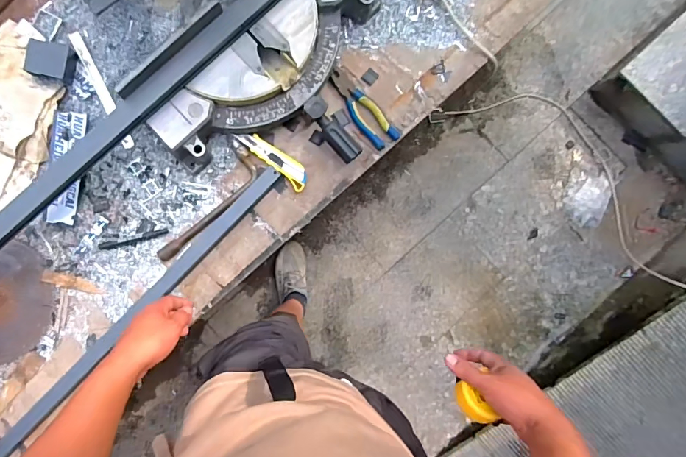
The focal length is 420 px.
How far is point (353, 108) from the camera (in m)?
0.78
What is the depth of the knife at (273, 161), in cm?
78.2
